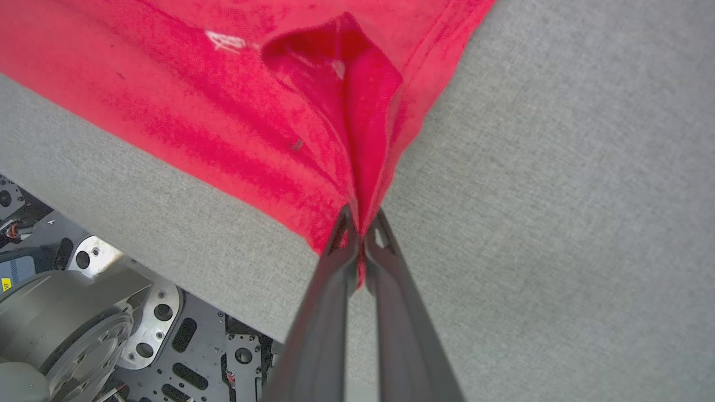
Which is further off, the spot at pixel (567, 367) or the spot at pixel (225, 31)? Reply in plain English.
From the camera's viewpoint, the farther of the spot at pixel (567, 367) and the spot at pixel (225, 31) is the spot at pixel (567, 367).
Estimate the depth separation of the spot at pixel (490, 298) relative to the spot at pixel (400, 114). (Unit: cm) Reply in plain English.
With the spot at pixel (400, 114) set to zero depth, the spot at pixel (490, 298) sits at 2.4 cm.
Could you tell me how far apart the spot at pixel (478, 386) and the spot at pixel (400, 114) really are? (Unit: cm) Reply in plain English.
Measured in 3D, the distance from the spot at pixel (478, 386) to the spot at pixel (400, 114) is 16.8 cm.
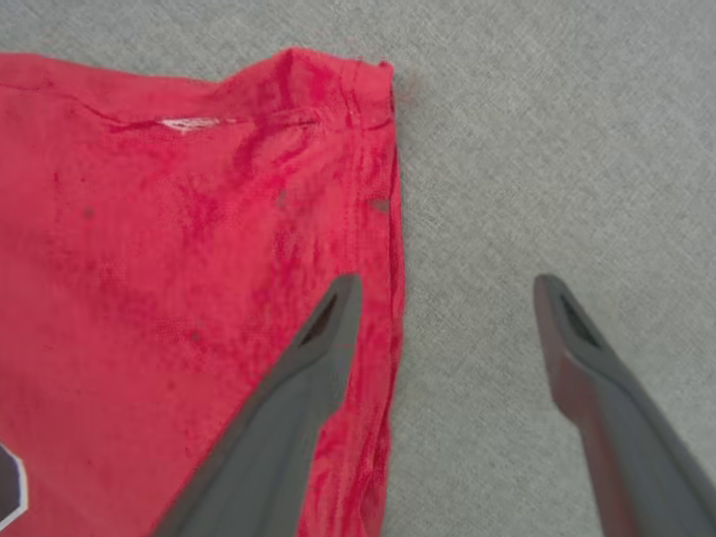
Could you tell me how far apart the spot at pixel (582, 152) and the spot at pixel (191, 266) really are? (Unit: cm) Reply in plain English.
Measured in 3D, the distance from the spot at pixel (582, 152) to the spot at pixel (191, 266) is 17.2 cm.
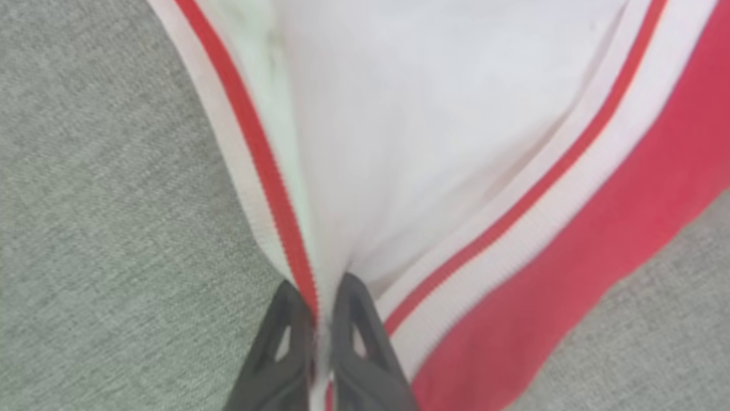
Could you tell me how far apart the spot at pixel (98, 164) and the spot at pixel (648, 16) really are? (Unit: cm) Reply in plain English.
Measured in 3D, the distance from the spot at pixel (98, 164) to the spot at pixel (648, 16) is 14.1 cm.
